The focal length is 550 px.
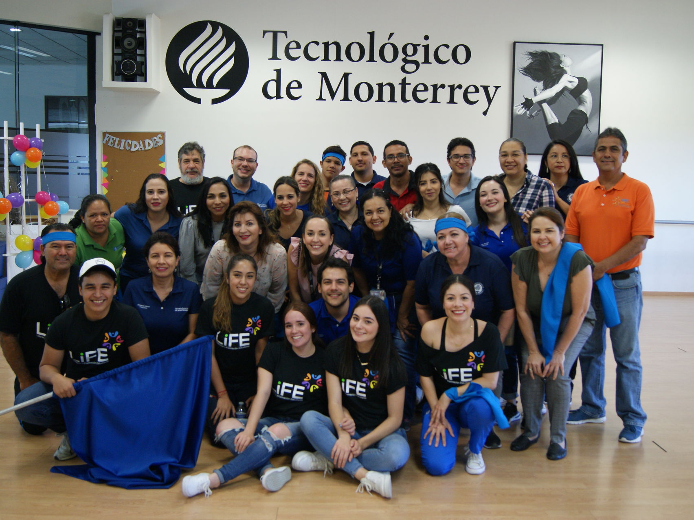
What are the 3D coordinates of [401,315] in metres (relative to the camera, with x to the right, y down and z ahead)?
(0.33, 0.34, 3.34)

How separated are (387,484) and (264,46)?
19.8 feet

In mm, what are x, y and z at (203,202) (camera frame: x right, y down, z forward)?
(-951, -384, 3620)

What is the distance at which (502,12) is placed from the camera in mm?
7127

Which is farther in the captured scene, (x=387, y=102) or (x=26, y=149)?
(x=387, y=102)

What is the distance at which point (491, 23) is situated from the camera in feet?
23.4

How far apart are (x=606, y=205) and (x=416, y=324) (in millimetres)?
1295

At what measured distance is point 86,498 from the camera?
2413 mm

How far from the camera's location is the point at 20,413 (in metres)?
2.77

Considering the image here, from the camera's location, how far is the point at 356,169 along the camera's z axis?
436 centimetres

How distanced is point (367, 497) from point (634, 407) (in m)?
1.69

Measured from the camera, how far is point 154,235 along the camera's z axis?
3170 millimetres

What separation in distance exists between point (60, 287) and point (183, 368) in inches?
37.3

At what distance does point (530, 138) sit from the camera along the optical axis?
285 inches

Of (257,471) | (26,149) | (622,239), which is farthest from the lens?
(26,149)

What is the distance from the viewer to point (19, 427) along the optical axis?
323cm

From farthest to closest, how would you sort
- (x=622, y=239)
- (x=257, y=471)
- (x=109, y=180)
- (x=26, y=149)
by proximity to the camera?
1. (x=109, y=180)
2. (x=26, y=149)
3. (x=622, y=239)
4. (x=257, y=471)

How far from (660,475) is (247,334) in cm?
224

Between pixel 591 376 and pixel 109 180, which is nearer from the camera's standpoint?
pixel 591 376

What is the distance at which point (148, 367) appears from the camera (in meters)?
2.69

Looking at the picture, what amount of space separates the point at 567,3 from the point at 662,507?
669cm

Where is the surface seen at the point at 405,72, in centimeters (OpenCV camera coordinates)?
(76, -245, 714)
